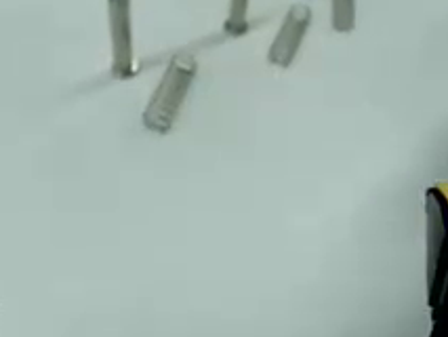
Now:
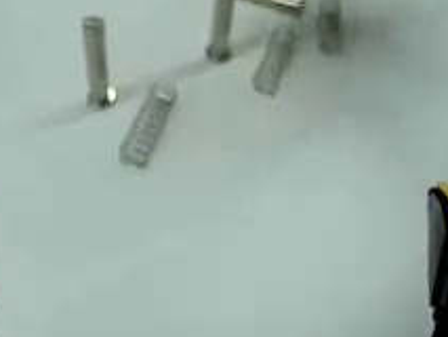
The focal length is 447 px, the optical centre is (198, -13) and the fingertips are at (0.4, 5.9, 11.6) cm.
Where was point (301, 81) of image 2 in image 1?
[315, 54]
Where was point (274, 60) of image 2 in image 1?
[289, 33]
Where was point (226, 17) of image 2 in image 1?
out of view
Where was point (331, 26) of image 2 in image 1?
[344, 2]
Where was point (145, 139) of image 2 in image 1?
[166, 107]
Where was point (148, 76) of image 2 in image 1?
[169, 48]
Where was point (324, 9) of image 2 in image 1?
out of view
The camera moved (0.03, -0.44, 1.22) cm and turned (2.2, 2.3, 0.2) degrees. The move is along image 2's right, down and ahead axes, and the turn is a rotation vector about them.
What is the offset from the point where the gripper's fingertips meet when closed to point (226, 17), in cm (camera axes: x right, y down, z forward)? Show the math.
Match in image 1: out of view, so can't triangulate
Depth by eye ~ 27.4 cm
Right of the camera = (x - centre x) * depth / focal length = (226 - 198) * 27.4 / 447 = 1.7 cm
Down from the camera = (y - centre y) * depth / focal length = (17 - (-13)) * 27.4 / 447 = 1.8 cm
From the fingertips = (right, down, depth) - fingertips = (1.7, 1.8, 27.4) - (0.4, 5.9, 11.6) = (1.3, -4.1, 15.8) cm
Between the fingers? no
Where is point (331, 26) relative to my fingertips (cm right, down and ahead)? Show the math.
Match in image 1: (344, 2)
Lens distortion: small
Without the rotation = (344, 2) rotated by (-2.2, -2.3, -0.2) degrees = (325, 18)
Disparity in y = 18 - 26 = -8 px, too small to triangulate
Depth by eye ~ 31.7 cm
Right of the camera ~ 9.8 cm
Down from the camera ~ 2.8 cm
From the fingertips = (right, down, depth) - fingertips = (9.8, 2.8, 31.7) - (0.4, 5.9, 11.6) = (9.4, -3.1, 20.1) cm
Between the fingers? no
